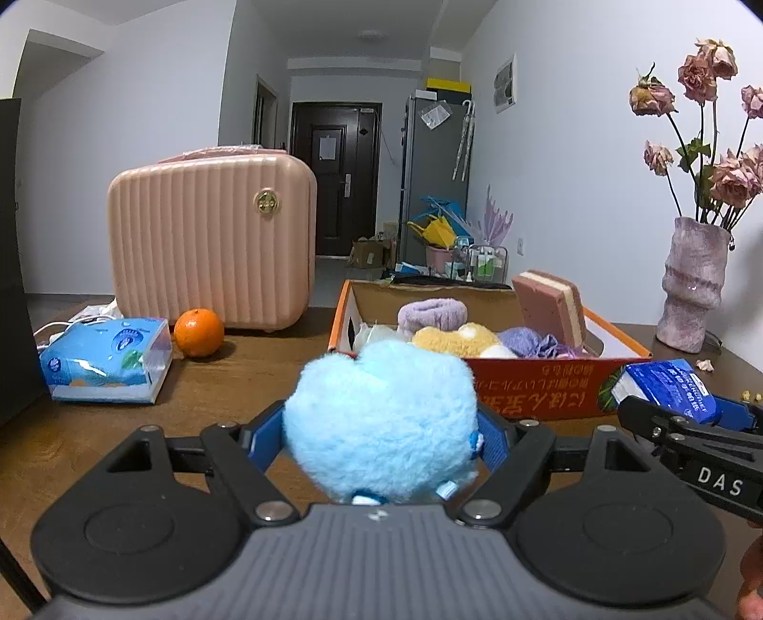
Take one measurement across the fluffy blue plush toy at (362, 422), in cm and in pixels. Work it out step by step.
Real size ≈ 6.8 cm
Edges: (282, 427), (478, 416)
Size in the image = √((478 - 282)² + (427 - 416)²) = 196 px
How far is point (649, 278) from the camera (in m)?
0.821
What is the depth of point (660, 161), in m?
0.445
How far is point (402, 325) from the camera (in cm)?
44.3
